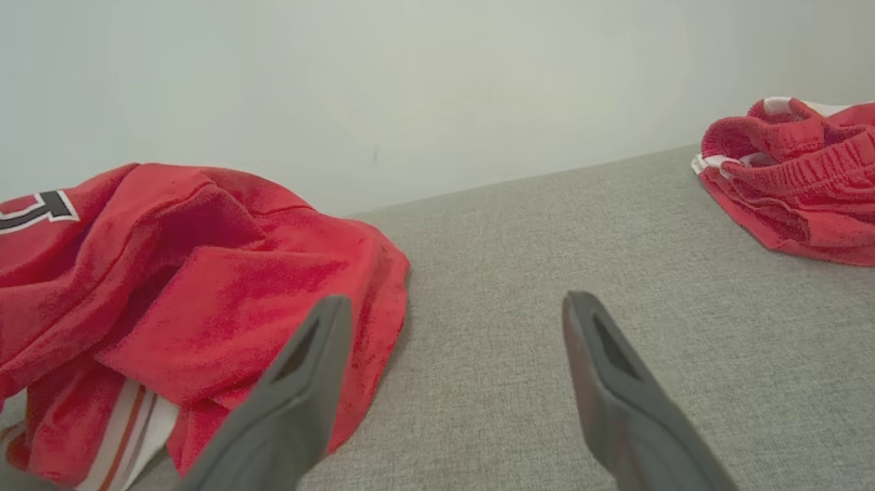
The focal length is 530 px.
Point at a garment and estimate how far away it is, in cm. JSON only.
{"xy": [115, 296], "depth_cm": 21.3}
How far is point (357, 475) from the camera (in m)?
0.210
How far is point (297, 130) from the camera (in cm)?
57.4
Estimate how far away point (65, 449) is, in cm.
21.2
